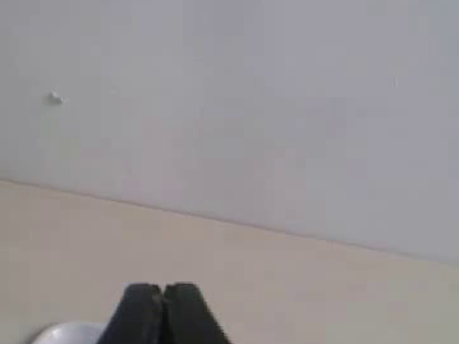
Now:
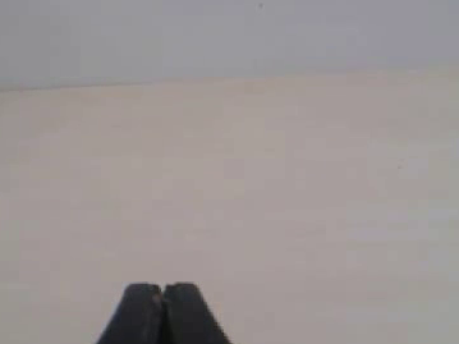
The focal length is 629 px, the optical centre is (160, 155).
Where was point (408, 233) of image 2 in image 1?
out of view
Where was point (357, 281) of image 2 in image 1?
out of view
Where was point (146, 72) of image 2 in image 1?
[439, 249]
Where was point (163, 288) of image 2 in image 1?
on the gripper
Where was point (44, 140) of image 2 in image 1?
[318, 313]
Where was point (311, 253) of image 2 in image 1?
out of view
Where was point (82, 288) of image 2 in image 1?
out of view
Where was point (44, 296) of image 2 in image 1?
out of view
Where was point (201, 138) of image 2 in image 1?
out of view
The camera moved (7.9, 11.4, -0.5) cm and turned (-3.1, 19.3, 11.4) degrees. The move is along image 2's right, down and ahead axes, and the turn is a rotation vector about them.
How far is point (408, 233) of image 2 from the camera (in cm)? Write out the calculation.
In image 1: out of view, so can't triangulate
Estimated depth ≈ 44.9 cm
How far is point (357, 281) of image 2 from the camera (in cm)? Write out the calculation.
In image 1: out of view, so can't triangulate
Estimated depth ≈ 40.8 cm
